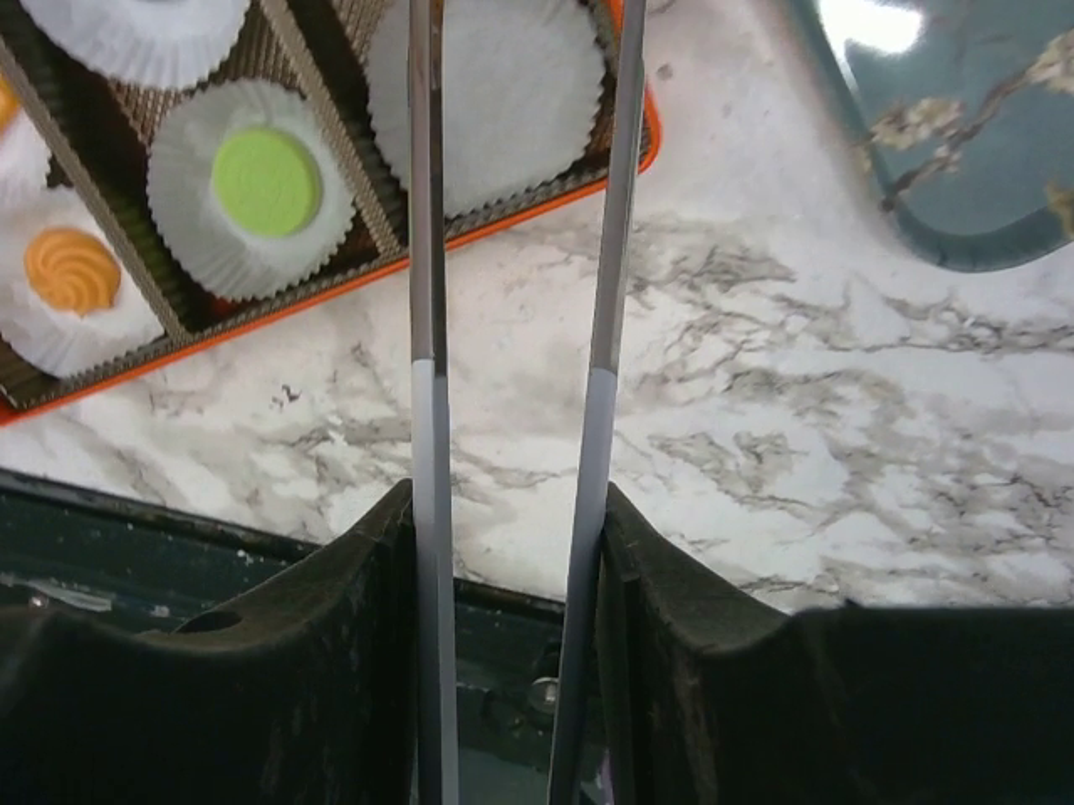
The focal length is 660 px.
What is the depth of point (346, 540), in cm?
10.3
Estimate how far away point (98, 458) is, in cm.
36.9
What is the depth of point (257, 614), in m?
0.074
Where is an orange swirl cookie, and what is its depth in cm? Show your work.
Position in the image: (72, 269)
Opposite edges: (61, 309), (81, 232)
Size in pixels = √((81 − 61)² + (309 − 232)²) = 80 px
Physical size ≈ 3.8 cm
Distance = focal length × physical size ÷ size in pixels = 660 × 3.8 ÷ 80 = 31.4 cm
